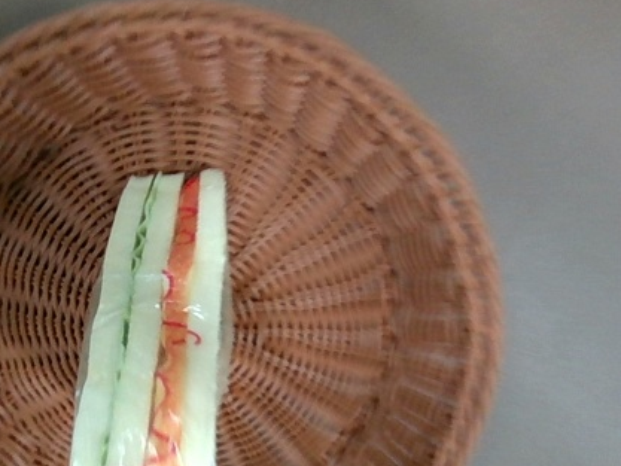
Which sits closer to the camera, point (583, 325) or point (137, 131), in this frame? Point (137, 131).
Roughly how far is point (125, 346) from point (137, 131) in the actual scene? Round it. 4 in.
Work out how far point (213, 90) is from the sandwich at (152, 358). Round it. 5 in.
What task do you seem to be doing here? I seem to be putting a wrapped sandwich into a basket or taking it out.
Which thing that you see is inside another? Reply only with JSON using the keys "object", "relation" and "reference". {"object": "wrapped sandwich", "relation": "in", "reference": "woven basket"}
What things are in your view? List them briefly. a wrapped sandwich, a round woven basket, a grey surface
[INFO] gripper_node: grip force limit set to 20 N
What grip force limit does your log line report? 20 N
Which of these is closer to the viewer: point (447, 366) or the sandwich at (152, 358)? The sandwich at (152, 358).
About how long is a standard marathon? A standard marathon is about 42.2 kilometres long.
